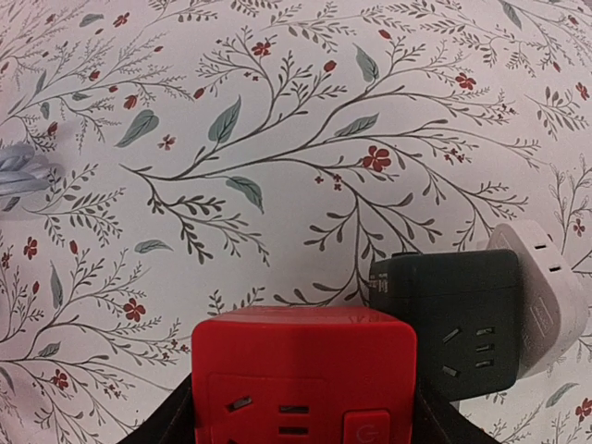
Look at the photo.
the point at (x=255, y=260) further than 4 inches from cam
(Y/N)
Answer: Y
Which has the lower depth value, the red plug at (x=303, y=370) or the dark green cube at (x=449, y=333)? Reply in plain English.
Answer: Out of the red plug at (x=303, y=370) and the dark green cube at (x=449, y=333), closest to the camera is the red plug.
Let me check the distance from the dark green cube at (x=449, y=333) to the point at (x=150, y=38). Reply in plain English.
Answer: The vector from the dark green cube at (x=449, y=333) to the point at (x=150, y=38) has a length of 10.4 inches.
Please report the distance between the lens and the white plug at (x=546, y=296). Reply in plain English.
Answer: The distance between the lens and the white plug at (x=546, y=296) is 3.5 inches.
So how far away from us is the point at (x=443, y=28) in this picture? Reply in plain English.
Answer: The point at (x=443, y=28) has a depth from the camera of 7.3 inches.
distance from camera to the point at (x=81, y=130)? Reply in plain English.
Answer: The camera sees the point at (x=81, y=130) at a depth of 7.3 inches.
